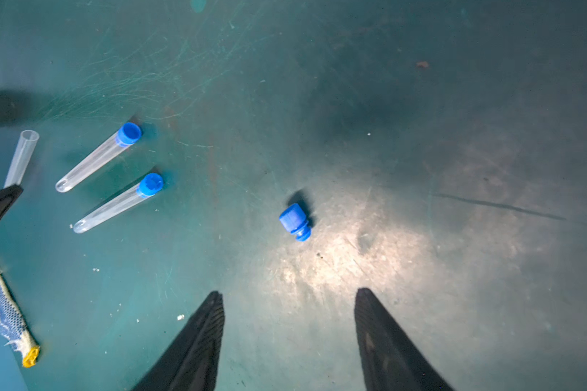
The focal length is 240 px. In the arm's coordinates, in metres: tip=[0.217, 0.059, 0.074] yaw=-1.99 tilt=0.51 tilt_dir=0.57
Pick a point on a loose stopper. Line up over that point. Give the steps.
Loose stopper: pixel (295, 222)
Where the gripper would land: (330, 233)
Offset right in the image ≈ -0.019 m
Offset up in the image ≈ 0.009 m
Image right, in the arm's axes = (cos(yaw), sin(yaw)) = (cos(-1.99), sin(-1.99)) = (-0.407, -0.913)
Image up, in the arm's axes = (-sin(yaw), cos(yaw)) = (0.913, -0.407)
Move = offset right × image right + offset up × image up = -0.019 × (-0.407, -0.913) + 0.009 × (0.913, -0.407) = (0.016, 0.014) m
New position = tip + move = (0.217, 0.059) + (0.016, 0.014) = (0.233, 0.073) m
Length of the move = √(0.016² + 0.014²) = 0.021 m
Already lined up (within 0.02 m)? 0.021 ≥ 0.02, so no
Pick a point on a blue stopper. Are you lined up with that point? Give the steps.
Blue stopper: pixel (129, 134)
Where the gripper would land: (330, 233)
Offset right in the image ≈ -0.174 m
Offset up in the image ≈ 0.055 m
Image right, in the arm's axes = (cos(yaw), sin(yaw)) = (cos(-1.99), sin(-1.99)) = (-0.407, -0.913)
Image up, in the arm's axes = (-sin(yaw), cos(yaw)) = (0.913, -0.407)
Move = offset right × image right + offset up × image up = -0.174 × (-0.407, -0.913) + 0.055 × (0.913, -0.407) = (0.121, 0.136) m
New position = tip + move = (0.217, 0.059) + (0.121, 0.136) = (0.338, 0.195) m
Length of the move = √(0.121² + 0.136²) = 0.182 m
Lined up (within 0.02 m)? 0.182 ≥ 0.02, so no
